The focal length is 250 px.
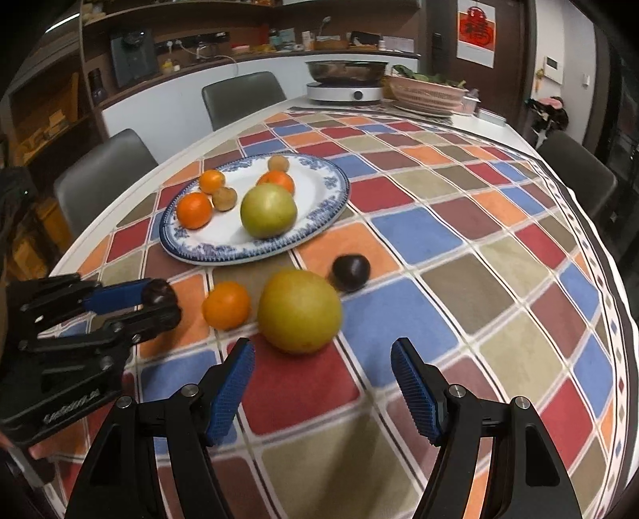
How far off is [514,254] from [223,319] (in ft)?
0.871

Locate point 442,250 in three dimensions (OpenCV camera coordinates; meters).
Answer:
(0.106, -0.022, 0.200)

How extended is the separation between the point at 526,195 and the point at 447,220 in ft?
0.690

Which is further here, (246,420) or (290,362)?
(290,362)

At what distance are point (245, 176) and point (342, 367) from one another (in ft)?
0.885

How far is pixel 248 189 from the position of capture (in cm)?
27.6

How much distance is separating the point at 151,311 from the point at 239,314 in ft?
0.187

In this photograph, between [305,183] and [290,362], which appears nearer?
[290,362]

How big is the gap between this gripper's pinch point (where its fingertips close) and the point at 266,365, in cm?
4.4

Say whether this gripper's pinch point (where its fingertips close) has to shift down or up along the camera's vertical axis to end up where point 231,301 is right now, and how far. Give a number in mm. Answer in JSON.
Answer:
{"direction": "up", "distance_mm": 20}

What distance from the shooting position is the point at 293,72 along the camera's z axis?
1307 mm

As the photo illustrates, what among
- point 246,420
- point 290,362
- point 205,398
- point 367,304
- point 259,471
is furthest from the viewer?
point 367,304

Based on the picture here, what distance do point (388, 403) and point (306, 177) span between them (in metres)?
0.251

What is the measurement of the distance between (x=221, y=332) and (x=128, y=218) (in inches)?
11.02

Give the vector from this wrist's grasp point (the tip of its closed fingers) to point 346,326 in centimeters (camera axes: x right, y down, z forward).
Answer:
(1.4, -0.3, 2.9)

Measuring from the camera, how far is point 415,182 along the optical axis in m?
0.277

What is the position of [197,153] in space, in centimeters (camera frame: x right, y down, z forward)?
(-25.7, -24.9, 41.2)

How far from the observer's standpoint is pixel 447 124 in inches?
19.53

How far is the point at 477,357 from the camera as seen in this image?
135 millimetres

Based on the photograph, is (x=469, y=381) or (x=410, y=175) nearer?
(x=469, y=381)

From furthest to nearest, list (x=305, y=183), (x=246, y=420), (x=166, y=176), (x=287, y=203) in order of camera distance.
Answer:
(x=166, y=176)
(x=305, y=183)
(x=287, y=203)
(x=246, y=420)

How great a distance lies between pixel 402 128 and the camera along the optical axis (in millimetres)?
434

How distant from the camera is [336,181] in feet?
0.838

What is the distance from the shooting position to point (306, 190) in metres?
0.261

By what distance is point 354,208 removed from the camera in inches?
9.49

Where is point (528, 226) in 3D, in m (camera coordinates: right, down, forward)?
(0.255, -0.061, 0.223)

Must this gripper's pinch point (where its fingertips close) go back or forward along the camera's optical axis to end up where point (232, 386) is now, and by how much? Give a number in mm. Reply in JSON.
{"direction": "back", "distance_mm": 44}
